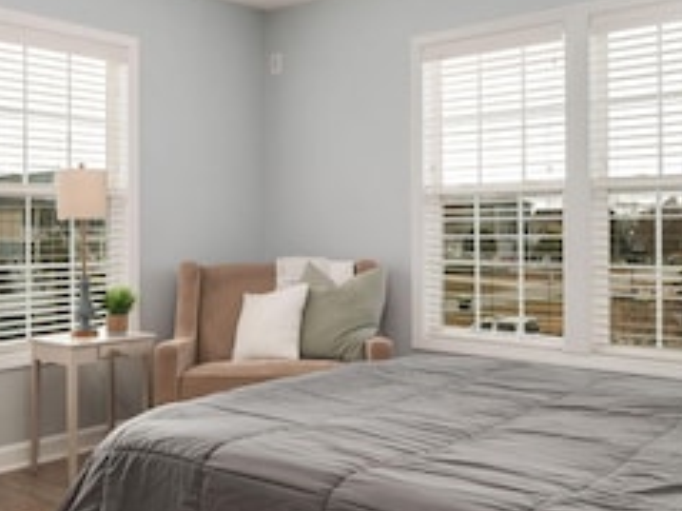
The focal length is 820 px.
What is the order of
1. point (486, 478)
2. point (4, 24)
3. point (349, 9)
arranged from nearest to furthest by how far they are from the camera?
point (486, 478) < point (4, 24) < point (349, 9)

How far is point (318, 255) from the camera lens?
5.20m

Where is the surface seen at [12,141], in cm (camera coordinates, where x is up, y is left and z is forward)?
(59, 167, 411)

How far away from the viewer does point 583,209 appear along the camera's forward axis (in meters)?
4.10

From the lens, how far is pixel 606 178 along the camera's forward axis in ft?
13.2

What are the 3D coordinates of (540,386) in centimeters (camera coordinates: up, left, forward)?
(-42, -65, 273)

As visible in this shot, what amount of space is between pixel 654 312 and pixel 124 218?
283 cm

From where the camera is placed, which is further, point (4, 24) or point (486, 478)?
point (4, 24)

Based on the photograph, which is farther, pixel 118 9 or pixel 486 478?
pixel 118 9

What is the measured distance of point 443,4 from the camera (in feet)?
15.0

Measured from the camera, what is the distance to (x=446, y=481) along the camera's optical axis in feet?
5.61

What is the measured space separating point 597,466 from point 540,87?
2.82 metres

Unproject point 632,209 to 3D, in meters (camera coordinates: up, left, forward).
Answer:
(0.23, -1.38, 3.99)

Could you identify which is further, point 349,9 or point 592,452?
point 349,9

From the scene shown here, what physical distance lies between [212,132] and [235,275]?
0.97m

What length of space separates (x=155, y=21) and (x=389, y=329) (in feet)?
7.44

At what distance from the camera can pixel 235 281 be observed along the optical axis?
15.6 ft

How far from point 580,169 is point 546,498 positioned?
2756 mm

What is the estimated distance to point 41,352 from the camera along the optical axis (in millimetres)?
3974

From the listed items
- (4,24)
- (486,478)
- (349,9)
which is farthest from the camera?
(349,9)

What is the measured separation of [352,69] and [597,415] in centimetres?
315

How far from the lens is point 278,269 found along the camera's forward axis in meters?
4.90

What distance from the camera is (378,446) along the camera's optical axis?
199 centimetres
